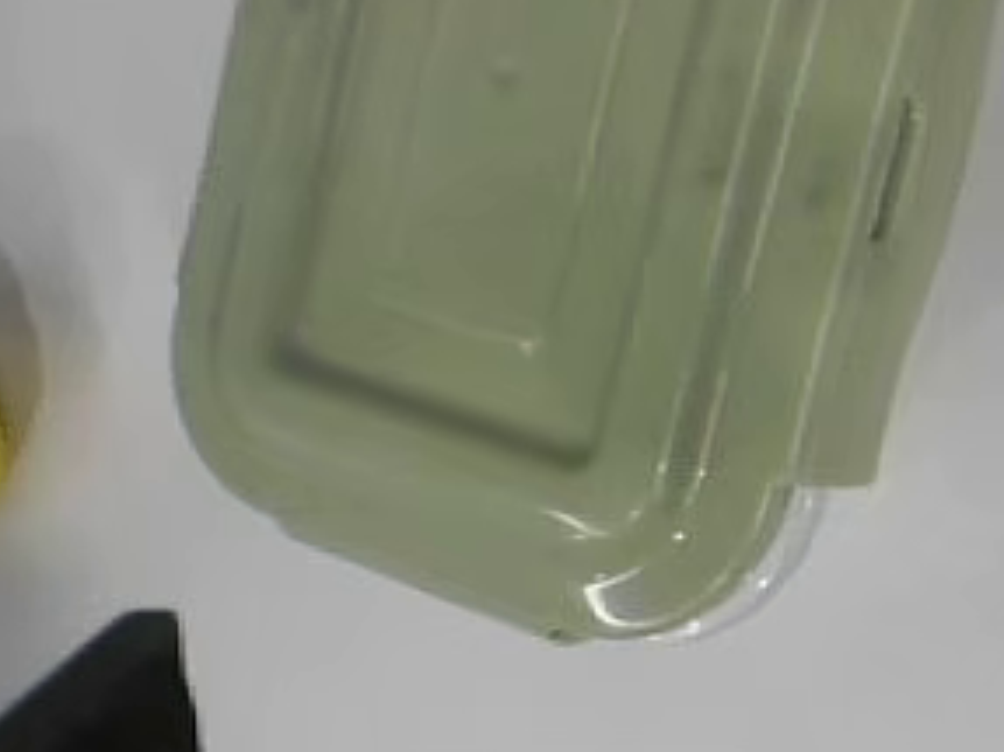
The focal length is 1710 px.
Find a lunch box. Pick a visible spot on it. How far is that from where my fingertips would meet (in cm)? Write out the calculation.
Where the fingertips would meet: at (634, 722), depth ≈ 12.1 cm
Lunch box: at (592, 113), depth ≈ 22.0 cm
Ahead = object depth - fingertip depth = 22.0 - 12.1 = 9.9 cm
Right of the fingertips ≈ -0.6 cm
Down from the fingertips ≈ -5.7 cm
Straight-line distance = √(ahead² + right² + down²) = √(9.9² + (-0.6)² + (-5.7)²) = 11.4 cm
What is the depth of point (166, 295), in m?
0.327
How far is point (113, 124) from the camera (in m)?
0.331
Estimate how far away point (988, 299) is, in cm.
25.9
